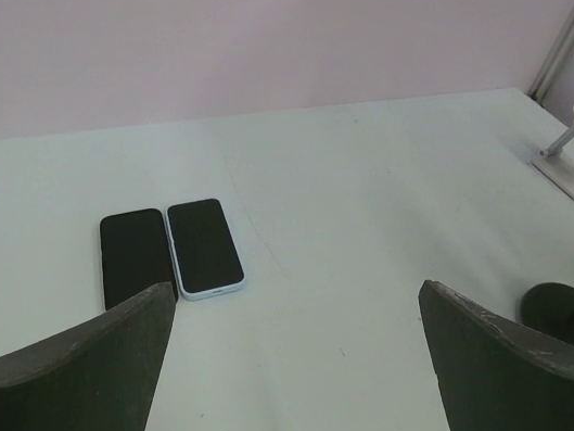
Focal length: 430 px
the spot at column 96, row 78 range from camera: 62.3 centimeters
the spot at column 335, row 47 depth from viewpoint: 70.8 centimeters
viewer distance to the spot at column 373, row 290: 50.4 centimeters
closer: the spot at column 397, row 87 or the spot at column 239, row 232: the spot at column 239, row 232
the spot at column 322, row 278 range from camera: 51.2 centimeters
